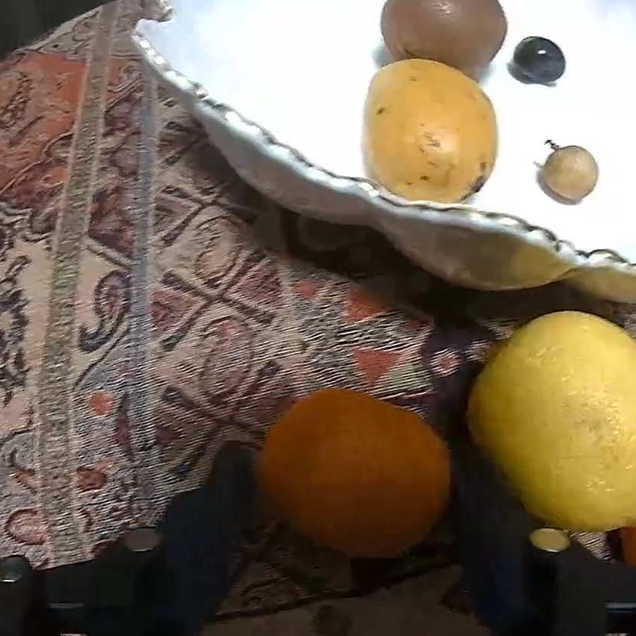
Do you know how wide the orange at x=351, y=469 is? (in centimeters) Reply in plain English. The width of the orange at x=351, y=469 is 4.5 cm.
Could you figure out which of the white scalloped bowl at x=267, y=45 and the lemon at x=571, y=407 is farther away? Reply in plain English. Out of the white scalloped bowl at x=267, y=45 and the lemon at x=571, y=407, the one further from the camera is the white scalloped bowl.
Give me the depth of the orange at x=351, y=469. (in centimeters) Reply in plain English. Seen from the camera, the orange at x=351, y=469 lies at a depth of 9.5 cm.
